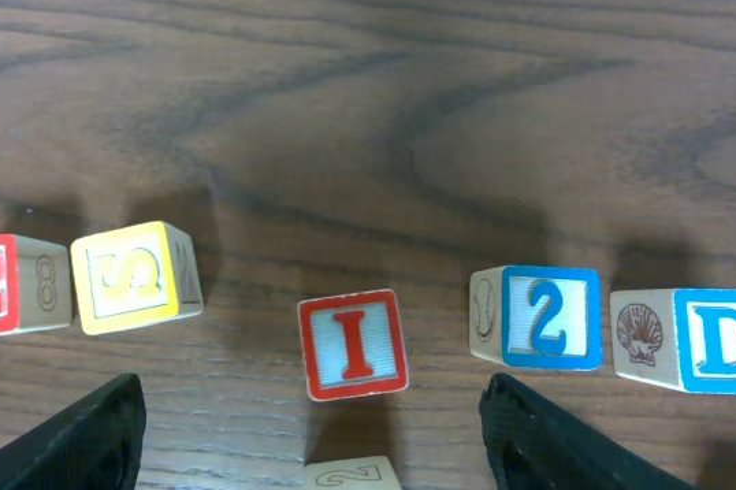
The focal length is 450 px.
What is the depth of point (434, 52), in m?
0.175
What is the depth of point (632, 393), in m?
0.156
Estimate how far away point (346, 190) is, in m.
0.168
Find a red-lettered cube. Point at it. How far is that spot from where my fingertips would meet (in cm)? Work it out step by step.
Where the fingertips would meet: pixel (305, 401), depth ≈ 9.5 cm
Red-lettered cube: pixel (350, 323), depth ≈ 13.1 cm
Ahead = object depth - fingertip depth = 13.1 - 9.5 = 3.6 cm
Right of the fingertips ≈ 1.3 cm
Down from the fingertips ≈ -1.0 cm
Distance = sqrt(ahead^2 + right^2 + down^2) = sqrt(3.6^2 + 1.3^2 + (-1.0)^2) = 4.0 cm
